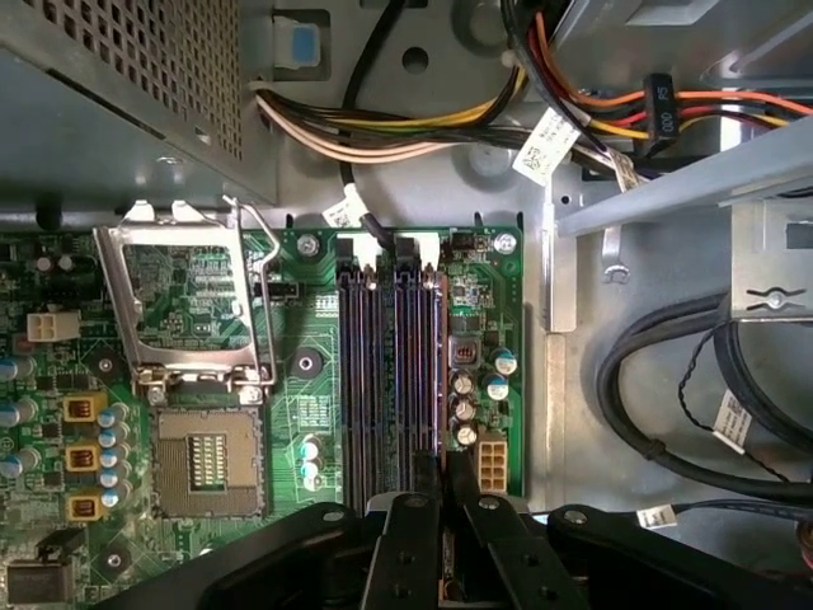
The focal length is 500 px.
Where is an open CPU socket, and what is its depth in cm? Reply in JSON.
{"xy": [205, 459], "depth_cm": 18.6}
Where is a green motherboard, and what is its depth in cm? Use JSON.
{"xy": [306, 407], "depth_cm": 18.6}
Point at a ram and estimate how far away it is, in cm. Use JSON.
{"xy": [437, 384], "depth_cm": 17.8}
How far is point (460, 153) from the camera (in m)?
0.192
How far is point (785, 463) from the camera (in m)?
0.194
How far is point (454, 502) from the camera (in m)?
0.123
